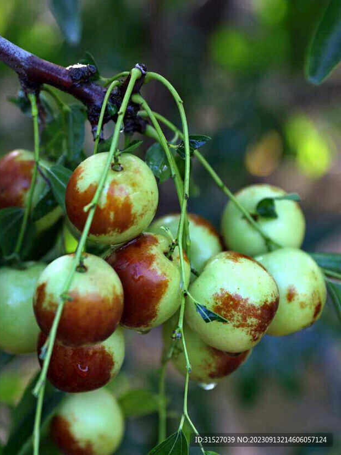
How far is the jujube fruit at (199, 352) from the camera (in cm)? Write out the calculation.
Edge pixels: (162, 327), (241, 365)
Physical size ~ 3.1 cm
Size in the image = sqrt((241 - 162)**2 + (365 - 327)**2) = 88 px
Focal length ~ 1650 px
Depth = focal length * physical size / size in the image = 1650 * 3.1 / 88 = 58.1 cm
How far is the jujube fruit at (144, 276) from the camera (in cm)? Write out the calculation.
Edge pixels: (144, 232), (144, 332)
Physical size ~ 3.3 cm
Size in the image = 332 - 232 = 100 px
Depth = focal length * physical size / size in the image = 1650 * 3.3 / 100 = 54.5 cm
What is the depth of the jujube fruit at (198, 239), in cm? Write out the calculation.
Edge pixels: (163, 215), (209, 259)
Physical size ~ 2.3 cm
Size in the image = sqrt((209 - 163)**2 + (259 - 215)**2) = 64 px
Depth = focal length * physical size / size in the image = 1650 * 2.3 / 64 = 59.3 cm
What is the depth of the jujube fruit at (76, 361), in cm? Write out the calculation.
Edge pixels: (38, 357), (124, 357)
Physical size ~ 2.9 cm
Size in the image = 124 - 38 = 86 px
Depth = focal length * physical size / size in the image = 1650 * 2.9 / 86 = 55.6 cm
